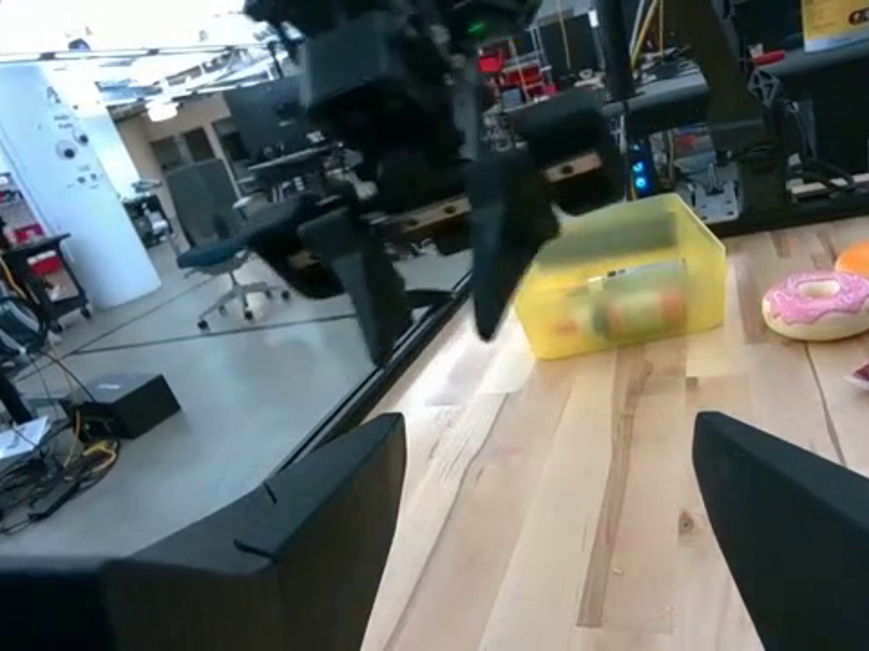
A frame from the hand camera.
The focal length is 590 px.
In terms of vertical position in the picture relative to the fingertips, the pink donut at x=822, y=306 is further up.
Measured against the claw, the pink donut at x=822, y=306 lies right.
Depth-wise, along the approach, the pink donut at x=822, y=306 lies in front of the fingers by 31.7 cm.
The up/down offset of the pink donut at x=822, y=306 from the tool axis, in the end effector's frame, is 7.5 cm down.
